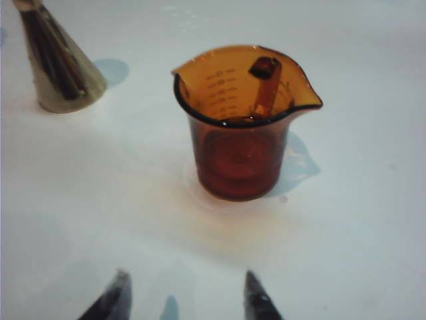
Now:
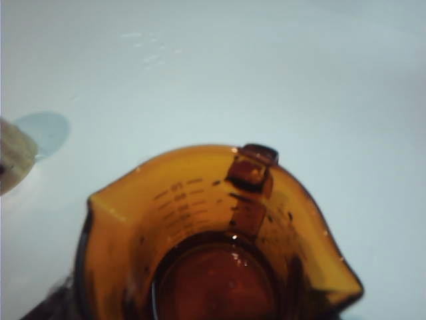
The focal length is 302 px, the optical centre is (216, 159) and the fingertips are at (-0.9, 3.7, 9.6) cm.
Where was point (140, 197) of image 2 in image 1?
[197, 74]
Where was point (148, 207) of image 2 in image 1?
[202, 84]
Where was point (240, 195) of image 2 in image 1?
[258, 82]
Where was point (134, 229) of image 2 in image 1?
[193, 94]
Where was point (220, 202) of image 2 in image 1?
[245, 89]
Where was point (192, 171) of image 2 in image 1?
[229, 62]
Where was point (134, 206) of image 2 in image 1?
[194, 79]
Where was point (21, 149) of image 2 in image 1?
[97, 78]
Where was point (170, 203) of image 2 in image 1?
[214, 85]
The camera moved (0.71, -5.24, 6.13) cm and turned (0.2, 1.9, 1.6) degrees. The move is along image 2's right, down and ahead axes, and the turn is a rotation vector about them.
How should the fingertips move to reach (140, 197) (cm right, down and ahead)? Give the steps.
Match in image 1: (197, 74)
Lens distortion: small
Without the rotation = (197, 74) rotated by (-0.2, -1.9, -1.6) degrees = (185, 76)
Shift in y = 76 - 197 = -121 px
Pixels from centre = 76 - 159 = -83 px
Depth = (focal length * move down - pixels from centre * move ahead) / shift = (302 * (-5.24) - (-83) * 6.13) / (-121) = (-1582.48 - (-508.79)) / (-121) = -1073.69 / (-121) = 8.9 cm
Right of the camera = (x - centre x) * depth / focal length = (140 - 216) * 8.9 / 302 = -2.2 cm
Down from the camera = (y - centre y) * depth / focal length = (197 - 159) * 8.9 / 302 = 1.1 cm
From the fingertips = (right, down, depth) - fingertips = (-2.2, 1.1, 8.9) - (-0.9, 3.7, 9.6) = (-1.3, -2.6, -0.7) cm
Would closing now pinch that exact spot? no
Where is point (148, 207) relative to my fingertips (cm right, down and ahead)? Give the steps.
Match in image 1: (202, 84)
Lens distortion: small
Without the rotation = (202, 84) rotated by (-0.2, -1.9, -1.6) degrees = (190, 86)
Shift in y = 86 - 207 = -121 px
Pixels from centre = 86 - 159 = -73 px
Depth = (focal length * move down - pixels from centre * move ahead) / shift = (302 * (-5.24) - (-73) * 6.13) / (-121) = (-1582.48 - (-447.49)) / (-121) = -1134.99 / (-121) = 9.4 cm
Right of the camera = (x - centre x) * depth / focal length = (148 - 216) * 9.4 / 302 = -2.1 cm
Down from the camera = (y - centre y) * depth / focal length = (207 - 159) * 9.4 / 302 = 1.5 cm
From the fingertips = (right, down, depth) - fingertips = (-2.1, 1.5, 9.4) - (-0.9, 3.7, 9.6) = (-1.2, -2.2, -0.2) cm
Would closing now pinch that exact spot? no
